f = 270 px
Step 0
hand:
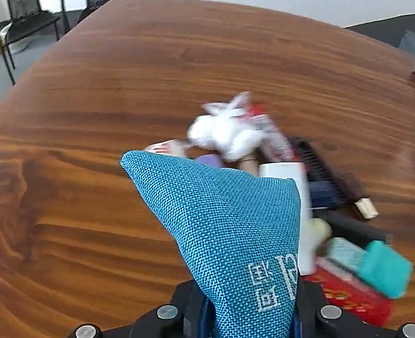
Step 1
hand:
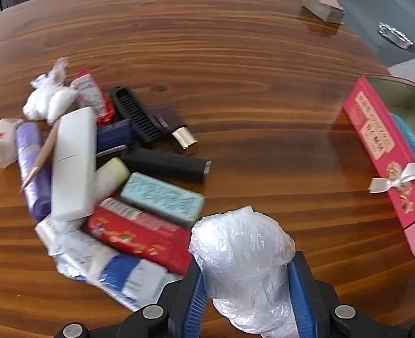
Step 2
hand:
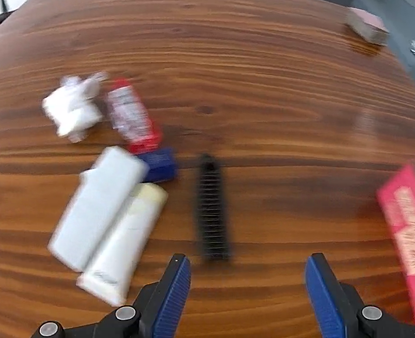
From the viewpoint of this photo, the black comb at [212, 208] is 22.7 cm away.
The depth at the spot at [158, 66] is 35.6 cm.
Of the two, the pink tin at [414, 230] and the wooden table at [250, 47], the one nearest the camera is the pink tin.
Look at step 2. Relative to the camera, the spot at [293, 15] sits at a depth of 50.9 cm.
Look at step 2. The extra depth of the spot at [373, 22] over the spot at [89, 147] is 20.9 cm.
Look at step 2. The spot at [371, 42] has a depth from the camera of 49.5 cm.
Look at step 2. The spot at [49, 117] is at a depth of 29.6 cm.
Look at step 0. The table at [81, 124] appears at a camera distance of 33.3 cm.
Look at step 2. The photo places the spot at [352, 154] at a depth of 29.4 cm.
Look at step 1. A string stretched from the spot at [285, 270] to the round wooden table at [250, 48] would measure 38.5 cm.
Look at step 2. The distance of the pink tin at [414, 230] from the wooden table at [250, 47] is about 34.8 cm.
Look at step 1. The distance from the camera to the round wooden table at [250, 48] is 40.9 cm.
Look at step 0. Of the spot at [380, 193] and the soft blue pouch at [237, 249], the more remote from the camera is the spot at [380, 193].
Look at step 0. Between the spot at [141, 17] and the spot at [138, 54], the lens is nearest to the spot at [138, 54].
